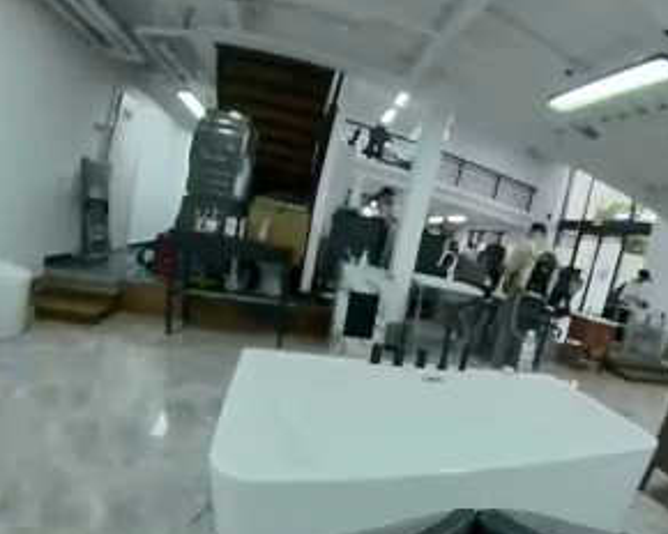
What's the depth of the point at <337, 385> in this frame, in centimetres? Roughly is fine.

Close to 113 centimetres.

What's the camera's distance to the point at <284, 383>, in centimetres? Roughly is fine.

It's 110 centimetres away.

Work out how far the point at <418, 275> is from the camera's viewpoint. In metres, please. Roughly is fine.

Its depth is about 3.72 metres.

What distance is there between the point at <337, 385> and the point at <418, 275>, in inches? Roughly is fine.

It comes to 109 inches.

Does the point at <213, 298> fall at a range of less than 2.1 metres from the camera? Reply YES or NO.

NO

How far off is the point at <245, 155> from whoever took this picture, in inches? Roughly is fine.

Close to 145 inches.

